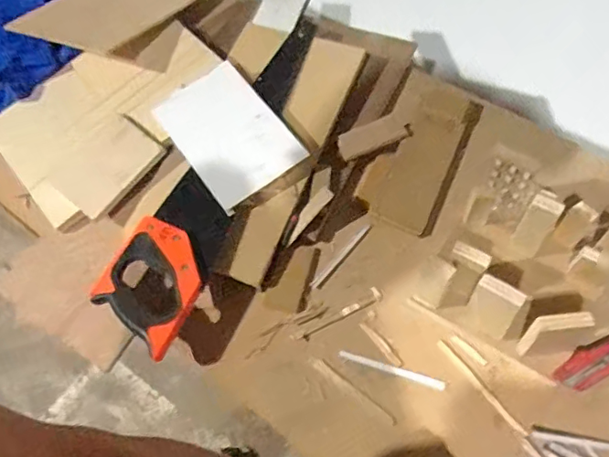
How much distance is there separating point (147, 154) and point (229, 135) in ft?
0.331

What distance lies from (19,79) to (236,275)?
0.390m

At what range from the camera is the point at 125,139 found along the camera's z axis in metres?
0.641

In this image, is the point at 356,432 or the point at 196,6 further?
the point at 196,6

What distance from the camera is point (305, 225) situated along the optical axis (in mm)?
627

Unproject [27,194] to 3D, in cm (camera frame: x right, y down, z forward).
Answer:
(-35.2, -4.4, 67.4)

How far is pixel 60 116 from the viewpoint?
27.18 inches

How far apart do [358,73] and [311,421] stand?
444mm

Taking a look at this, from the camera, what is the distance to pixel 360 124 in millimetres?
696

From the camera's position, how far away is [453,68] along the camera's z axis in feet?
3.461

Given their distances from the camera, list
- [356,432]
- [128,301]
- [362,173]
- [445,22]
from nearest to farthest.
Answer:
[356,432] < [128,301] < [362,173] < [445,22]

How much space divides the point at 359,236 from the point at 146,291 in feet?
0.847

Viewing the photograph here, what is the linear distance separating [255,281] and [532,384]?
316 millimetres

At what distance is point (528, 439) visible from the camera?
1.734 feet

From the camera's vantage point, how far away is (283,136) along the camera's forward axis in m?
0.642

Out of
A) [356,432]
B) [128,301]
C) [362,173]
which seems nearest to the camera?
[356,432]

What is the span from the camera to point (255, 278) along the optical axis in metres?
0.613

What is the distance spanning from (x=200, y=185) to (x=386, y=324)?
27.0 cm

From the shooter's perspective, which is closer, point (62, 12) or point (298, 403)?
point (298, 403)

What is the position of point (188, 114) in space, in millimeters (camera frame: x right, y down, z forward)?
(-142, -140, 653)

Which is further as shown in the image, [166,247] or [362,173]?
[362,173]

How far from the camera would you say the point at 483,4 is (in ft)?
3.741

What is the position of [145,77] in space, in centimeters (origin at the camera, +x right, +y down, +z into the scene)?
(-20.1, -19.2, 67.2)
